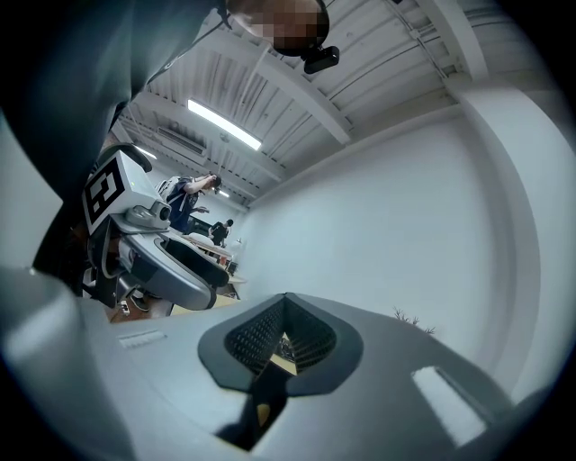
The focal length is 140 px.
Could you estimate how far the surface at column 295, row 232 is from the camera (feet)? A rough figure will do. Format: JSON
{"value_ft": 6}

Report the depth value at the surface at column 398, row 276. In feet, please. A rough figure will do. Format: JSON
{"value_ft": 2}

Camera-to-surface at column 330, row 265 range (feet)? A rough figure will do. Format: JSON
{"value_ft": 4}

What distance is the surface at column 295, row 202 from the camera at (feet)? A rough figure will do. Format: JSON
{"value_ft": 7}

